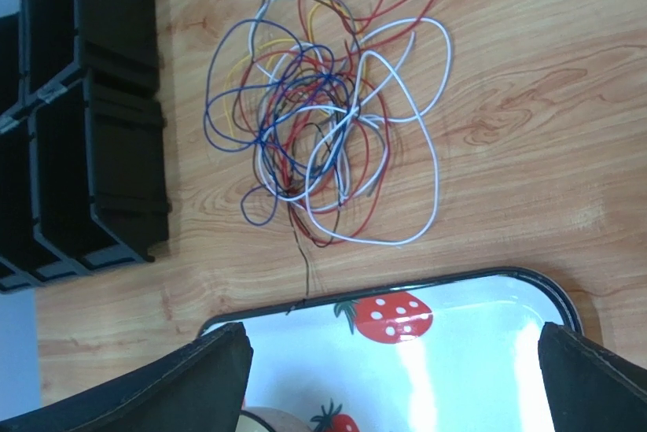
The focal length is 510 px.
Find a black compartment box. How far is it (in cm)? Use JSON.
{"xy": [88, 33], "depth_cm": 45.7}
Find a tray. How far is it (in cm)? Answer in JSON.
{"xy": [413, 356], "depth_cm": 35.4}
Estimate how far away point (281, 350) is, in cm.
42.6
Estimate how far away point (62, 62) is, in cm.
54.0
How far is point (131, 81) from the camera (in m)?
0.49
